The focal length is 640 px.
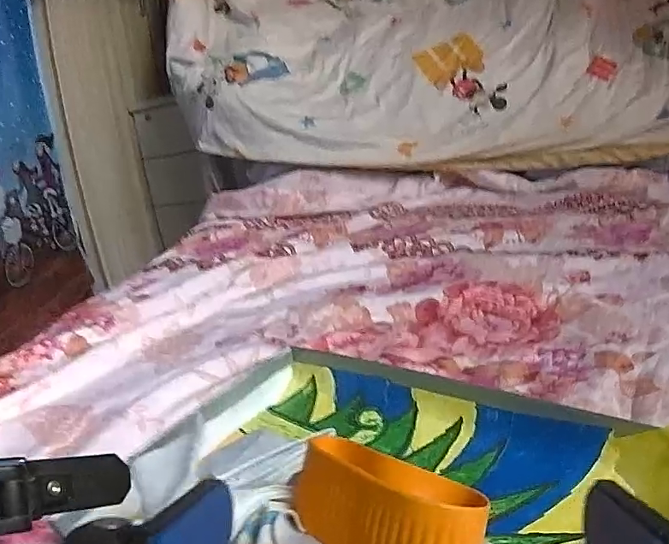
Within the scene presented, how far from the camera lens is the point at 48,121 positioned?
155.7 cm

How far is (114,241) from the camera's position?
5.794ft

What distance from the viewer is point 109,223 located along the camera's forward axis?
1757 millimetres

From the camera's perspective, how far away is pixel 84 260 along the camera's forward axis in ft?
5.533

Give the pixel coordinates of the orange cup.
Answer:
(395, 521)

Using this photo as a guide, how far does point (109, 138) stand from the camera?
1.761 metres

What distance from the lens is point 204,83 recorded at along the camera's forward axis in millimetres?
1394

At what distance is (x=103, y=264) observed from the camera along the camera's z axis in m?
1.717

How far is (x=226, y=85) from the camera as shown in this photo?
138.4 centimetres
